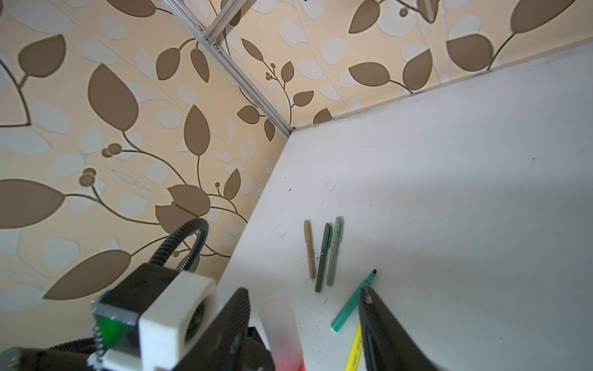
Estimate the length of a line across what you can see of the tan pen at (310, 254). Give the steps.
Real size ≈ 13.5 cm
Opposite edges: (306, 220), (313, 279)
Size in the image = √((313 − 306)² + (279 − 220)²) = 59 px
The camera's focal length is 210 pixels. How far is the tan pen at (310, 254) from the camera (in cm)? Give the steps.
Distance from the camera = focal length × real size ÷ size in the image = 210 × 13.5 ÷ 59 = 48.1 cm
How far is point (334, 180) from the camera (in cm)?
56.5
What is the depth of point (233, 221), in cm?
75.9
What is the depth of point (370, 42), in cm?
51.9
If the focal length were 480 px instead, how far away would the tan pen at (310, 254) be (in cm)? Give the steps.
Distance from the camera = focal length × real size ÷ size in the image = 480 × 13.5 ÷ 59 = 109.8 cm
